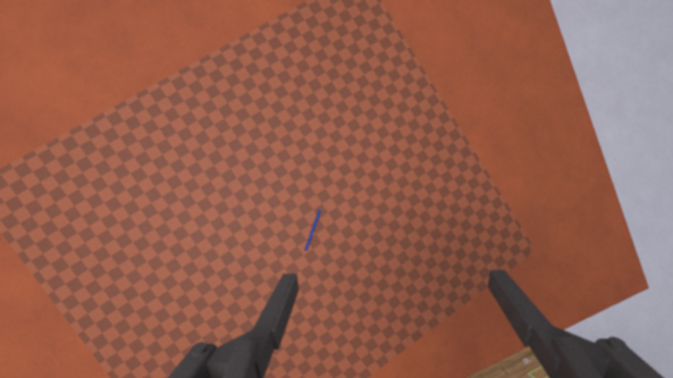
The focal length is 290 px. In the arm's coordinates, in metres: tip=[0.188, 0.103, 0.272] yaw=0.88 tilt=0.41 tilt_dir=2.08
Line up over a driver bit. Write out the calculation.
Driver bit: pixel (312, 229)
Where the gripper would land: (350, 237)
Error right in the picture ≈ -0.045 m
Error up in the picture ≈ 0.010 m
Picture right, in the arm's axes = (cos(yaw), sin(yaw)) = (cos(0.88), sin(0.88)) = (0.637, 0.771)
Picture up, in the arm's axes = (-sin(yaw), cos(yaw)) = (-0.771, 0.637)
Move = error right · picture right + error up · picture up = -0.045 · (0.637, 0.771) + 0.010 · (-0.771, 0.637) = (-0.036, -0.028) m
Target = tip + move = (0.188, 0.103) + (-0.036, -0.028) = (0.152, 0.075) m
Length of the move = √((-0.036)² + (-0.028)²) = 0.046 m
Already lined up (within 0.02 m)? 0.046 ≥ 0.02, so no
